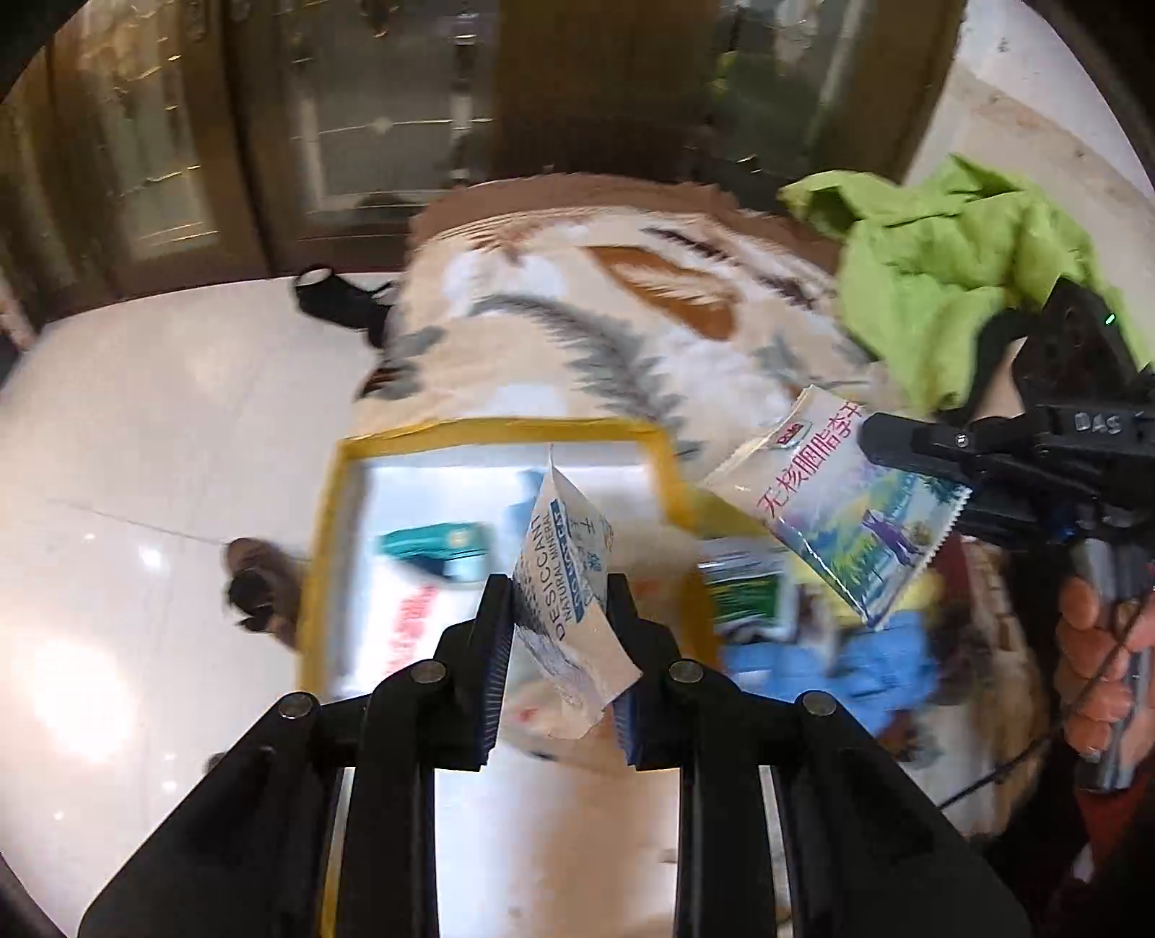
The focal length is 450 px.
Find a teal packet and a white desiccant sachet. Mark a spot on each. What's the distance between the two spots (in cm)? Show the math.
Teal packet: at (433, 543), depth ≈ 22.2 cm
White desiccant sachet: at (567, 578), depth ≈ 9.3 cm
Gap in the image plane ≈ 6.7 cm
Depth gap = 22.2 - 9.3 = 12.9 cm
Distance = sqrt(gap in the image plane^2 + depth gap^2) = sqrt(6.7^2 + 12.9^2) = 14.5 cm
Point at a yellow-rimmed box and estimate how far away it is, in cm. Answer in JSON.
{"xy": [498, 434], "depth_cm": 24.0}
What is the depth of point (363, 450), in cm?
23.9
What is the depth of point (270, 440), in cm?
74.1
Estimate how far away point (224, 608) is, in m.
0.559
